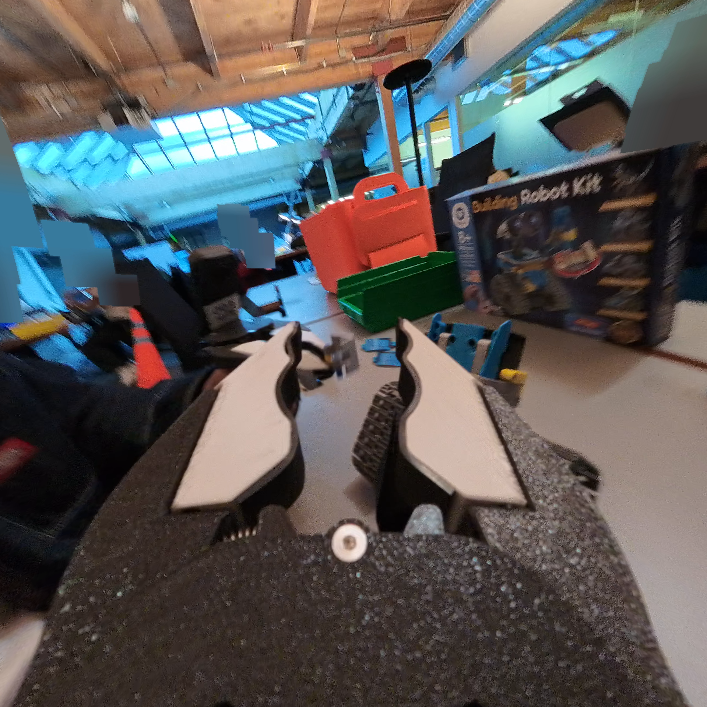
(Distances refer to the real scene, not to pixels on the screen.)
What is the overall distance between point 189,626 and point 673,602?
0.827 feet

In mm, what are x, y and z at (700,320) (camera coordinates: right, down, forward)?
(463, -44, 396)

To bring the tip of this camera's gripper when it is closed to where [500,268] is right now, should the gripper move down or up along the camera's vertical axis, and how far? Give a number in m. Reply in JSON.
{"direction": "up", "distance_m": 0.132}

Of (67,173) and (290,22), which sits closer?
(290,22)

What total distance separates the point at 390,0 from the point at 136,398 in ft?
18.498

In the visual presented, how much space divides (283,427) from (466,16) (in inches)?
203.50

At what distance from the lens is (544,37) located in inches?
145.59

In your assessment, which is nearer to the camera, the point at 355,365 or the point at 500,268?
the point at 355,365

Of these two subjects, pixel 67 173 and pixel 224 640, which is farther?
pixel 67 173

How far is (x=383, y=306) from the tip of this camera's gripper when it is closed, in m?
0.480

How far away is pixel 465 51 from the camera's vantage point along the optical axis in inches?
174.55

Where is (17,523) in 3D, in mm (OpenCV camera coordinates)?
(-303, 153, 268)

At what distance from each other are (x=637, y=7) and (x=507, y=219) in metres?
4.794

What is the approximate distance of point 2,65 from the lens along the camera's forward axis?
3.187m

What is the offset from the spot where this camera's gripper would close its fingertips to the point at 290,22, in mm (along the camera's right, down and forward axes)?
(-816, -4270, 3685)

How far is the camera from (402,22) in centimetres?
402.0

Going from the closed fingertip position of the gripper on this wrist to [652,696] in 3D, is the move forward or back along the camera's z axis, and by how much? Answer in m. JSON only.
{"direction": "back", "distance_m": 0.113}

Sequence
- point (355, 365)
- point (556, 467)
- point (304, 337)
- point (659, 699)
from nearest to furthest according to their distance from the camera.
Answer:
point (659, 699) < point (556, 467) < point (355, 365) < point (304, 337)

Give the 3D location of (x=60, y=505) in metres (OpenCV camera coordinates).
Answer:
(-0.290, 0.150, 0.293)

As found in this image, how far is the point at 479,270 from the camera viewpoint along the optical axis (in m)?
0.562

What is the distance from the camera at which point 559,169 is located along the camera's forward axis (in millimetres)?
370

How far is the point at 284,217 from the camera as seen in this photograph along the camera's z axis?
379.4 centimetres

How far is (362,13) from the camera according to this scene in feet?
13.071

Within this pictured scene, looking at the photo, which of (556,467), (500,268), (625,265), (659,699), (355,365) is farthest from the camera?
(500,268)

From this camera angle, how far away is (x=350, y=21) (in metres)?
4.053

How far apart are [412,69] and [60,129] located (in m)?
4.276

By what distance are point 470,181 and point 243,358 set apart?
1359 millimetres
